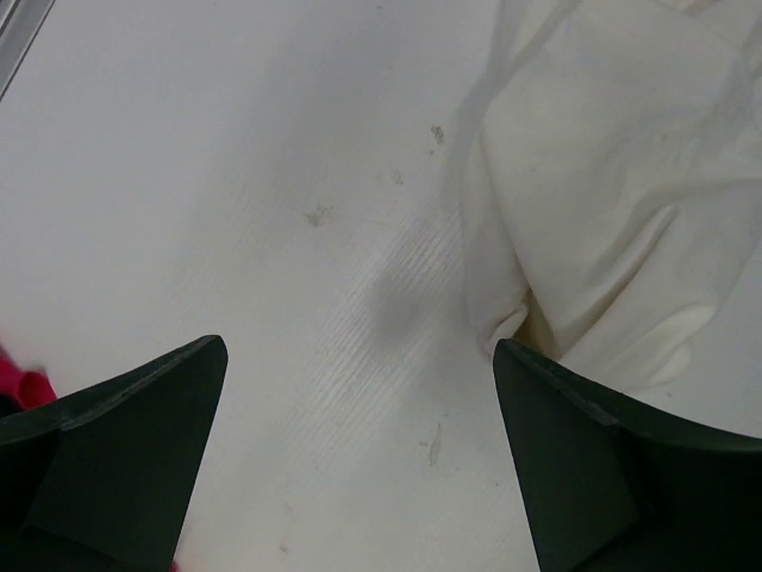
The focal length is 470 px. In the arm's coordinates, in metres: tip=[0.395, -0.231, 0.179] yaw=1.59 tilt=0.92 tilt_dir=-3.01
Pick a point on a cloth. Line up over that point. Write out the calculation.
Cloth: pixel (612, 205)
Where the gripper would land: (404, 325)
Offset right in the picture ≈ 0.105 m
Offset up in the picture ≈ 0.061 m
Picture right, in the arm's axes = (cos(yaw), sin(yaw)) = (cos(1.59), sin(1.59)) = (-0.019, 1.000)
Picture up, in the arm's axes = (-sin(yaw), cos(yaw)) = (-1.000, -0.019)
Move = offset right × picture right + offset up × picture up = 0.105 × (-0.019, 1.000) + 0.061 × (-1.000, -0.019) = (-0.063, 0.104) m
New position = tip + move = (0.395, -0.231) + (-0.063, 0.104) = (0.332, -0.127) m
Length of the move = √((-0.063)² + 0.104²) = 0.122 m
Lined up before the move (within 0.02 m)? 0.122 ≥ 0.02, so no
